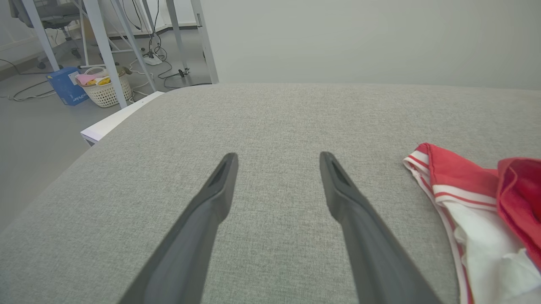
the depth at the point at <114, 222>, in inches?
7.6 inches
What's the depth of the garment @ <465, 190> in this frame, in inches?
6.5 inches
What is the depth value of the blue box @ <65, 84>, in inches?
47.8 inches
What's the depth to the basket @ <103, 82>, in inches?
45.3 inches
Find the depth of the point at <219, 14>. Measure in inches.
22.7 inches
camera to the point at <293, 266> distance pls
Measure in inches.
6.1 inches
